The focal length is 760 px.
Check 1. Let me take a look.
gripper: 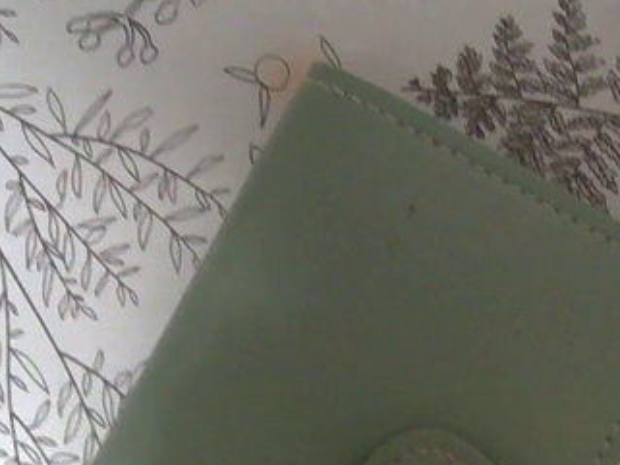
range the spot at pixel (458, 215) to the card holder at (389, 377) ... 0.026 m
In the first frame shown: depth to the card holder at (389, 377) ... 0.108 m
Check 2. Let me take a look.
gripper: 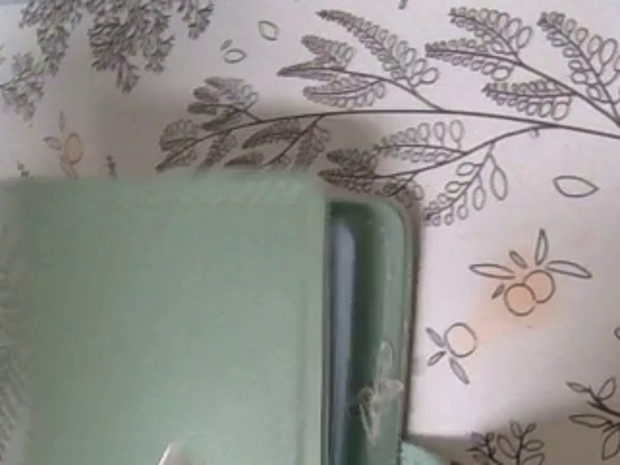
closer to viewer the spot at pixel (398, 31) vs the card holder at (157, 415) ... The spot at pixel (398, 31)
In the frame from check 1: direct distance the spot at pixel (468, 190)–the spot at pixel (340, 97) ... 0.023 m
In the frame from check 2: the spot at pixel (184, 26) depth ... 0.168 m
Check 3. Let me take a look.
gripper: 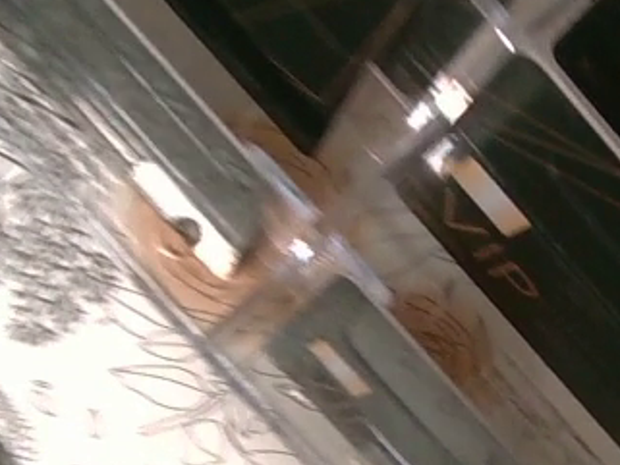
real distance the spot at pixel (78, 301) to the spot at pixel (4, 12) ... 0.054 m
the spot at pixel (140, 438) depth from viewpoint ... 0.143 m
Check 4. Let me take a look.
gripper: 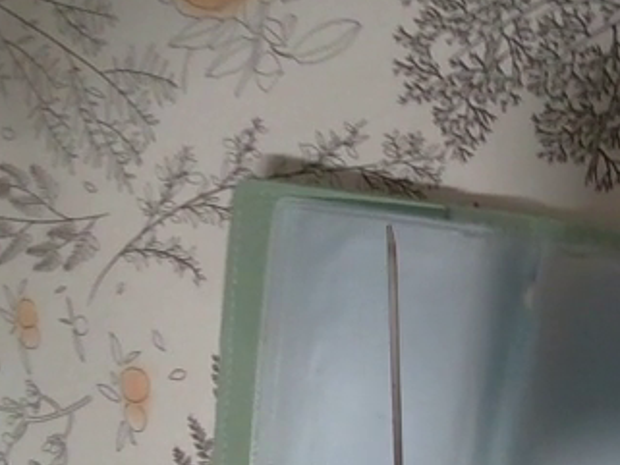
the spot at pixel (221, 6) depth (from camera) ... 0.213 m
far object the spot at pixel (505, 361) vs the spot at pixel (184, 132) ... The spot at pixel (184, 132)
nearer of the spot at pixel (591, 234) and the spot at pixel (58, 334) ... The spot at pixel (591, 234)
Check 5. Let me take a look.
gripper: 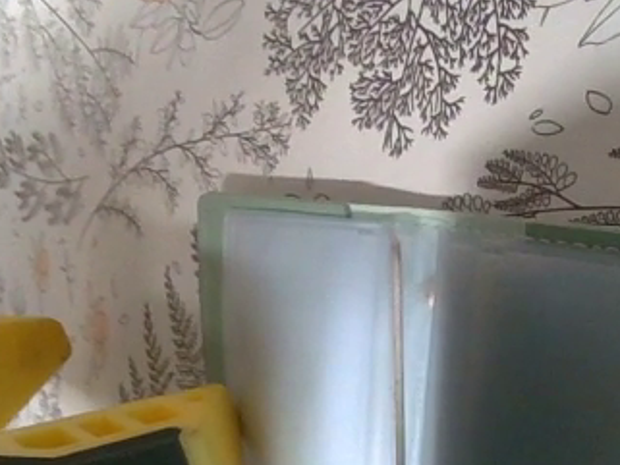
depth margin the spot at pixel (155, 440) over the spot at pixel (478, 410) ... 0.040 m
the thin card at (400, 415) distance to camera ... 0.122 m
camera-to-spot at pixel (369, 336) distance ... 0.138 m
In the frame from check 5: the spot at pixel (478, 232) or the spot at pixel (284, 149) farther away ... The spot at pixel (284, 149)
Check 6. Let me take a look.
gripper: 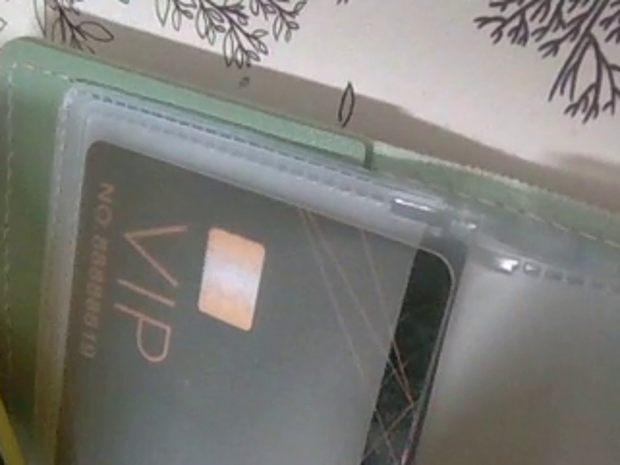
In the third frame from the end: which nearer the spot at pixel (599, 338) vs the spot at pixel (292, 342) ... The spot at pixel (599, 338)
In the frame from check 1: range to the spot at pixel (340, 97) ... 0.112 m
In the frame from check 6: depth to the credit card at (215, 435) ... 0.104 m
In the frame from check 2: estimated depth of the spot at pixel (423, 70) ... 0.126 m
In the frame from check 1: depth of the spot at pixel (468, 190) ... 0.110 m
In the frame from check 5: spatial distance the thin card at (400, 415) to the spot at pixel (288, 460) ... 0.048 m
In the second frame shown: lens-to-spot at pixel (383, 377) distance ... 0.128 m
